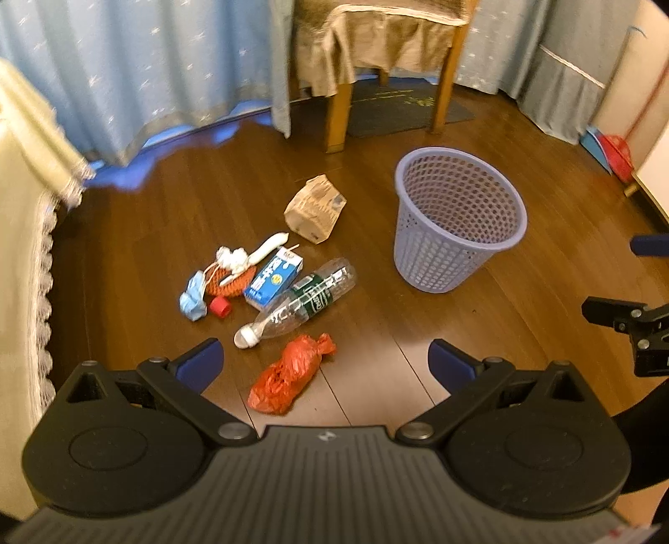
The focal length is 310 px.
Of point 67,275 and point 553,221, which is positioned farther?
point 553,221

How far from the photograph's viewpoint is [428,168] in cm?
54.4

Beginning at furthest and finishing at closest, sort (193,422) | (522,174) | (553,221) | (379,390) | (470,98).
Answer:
(470,98)
(522,174)
(553,221)
(379,390)
(193,422)

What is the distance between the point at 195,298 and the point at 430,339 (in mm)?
437

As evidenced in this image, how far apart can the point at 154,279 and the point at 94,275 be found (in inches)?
7.13

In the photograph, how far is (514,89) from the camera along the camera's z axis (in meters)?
1.131

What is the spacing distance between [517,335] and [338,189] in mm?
535

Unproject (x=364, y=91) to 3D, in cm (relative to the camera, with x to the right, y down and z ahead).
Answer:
(15.0, -66.8, 103.6)

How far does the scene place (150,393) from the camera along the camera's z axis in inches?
3.03

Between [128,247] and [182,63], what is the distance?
515 millimetres

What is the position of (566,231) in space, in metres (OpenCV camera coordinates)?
(0.733, -0.115, 0.734)

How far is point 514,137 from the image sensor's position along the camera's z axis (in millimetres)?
986

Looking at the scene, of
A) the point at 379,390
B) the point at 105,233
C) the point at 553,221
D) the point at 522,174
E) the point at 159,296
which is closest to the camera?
the point at 379,390

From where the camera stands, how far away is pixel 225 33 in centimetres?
65.2

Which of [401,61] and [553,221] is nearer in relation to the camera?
[401,61]

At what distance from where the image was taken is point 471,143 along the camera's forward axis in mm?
916

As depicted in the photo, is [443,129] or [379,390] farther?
[443,129]

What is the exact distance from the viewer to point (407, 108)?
0.990m

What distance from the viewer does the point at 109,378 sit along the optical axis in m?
0.071

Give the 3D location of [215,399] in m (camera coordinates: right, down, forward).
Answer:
(-0.185, 0.222, 0.477)

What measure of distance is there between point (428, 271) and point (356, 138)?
20.98 inches

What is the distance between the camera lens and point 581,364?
0.513m

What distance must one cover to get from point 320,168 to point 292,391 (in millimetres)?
565
